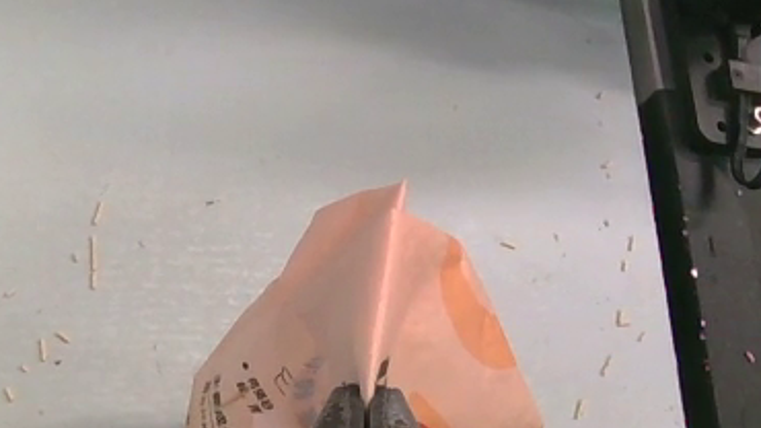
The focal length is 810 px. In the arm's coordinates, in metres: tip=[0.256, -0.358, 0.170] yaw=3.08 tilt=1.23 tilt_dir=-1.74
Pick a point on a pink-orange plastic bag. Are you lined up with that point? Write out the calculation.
Pink-orange plastic bag: pixel (379, 299)
Where the gripper would land if lowered vertically: (365, 389)
Error right in the image ≈ 0.002 m
Error up in the image ≈ 0.017 m
Image right, in the arm's axes = (cos(yaw), sin(yaw)) = (cos(3.08), sin(3.08)) = (-0.998, 0.062)
Image up, in the arm's axes = (-sin(yaw), cos(yaw)) = (-0.062, -0.998)
Move = error right × image right + error up × image up = 0.002 × (-0.998, 0.062) + 0.017 × (-0.062, -0.998) = (-0.003, -0.017) m
Goal = tip + move = (0.256, -0.358) + (-0.003, -0.017) = (0.253, -0.375) m
Length of the move = √((-0.003)² + (-0.017)²) = 0.017 m
Lined up (within 0.02 m)? 0.017 < 0.02, so yes
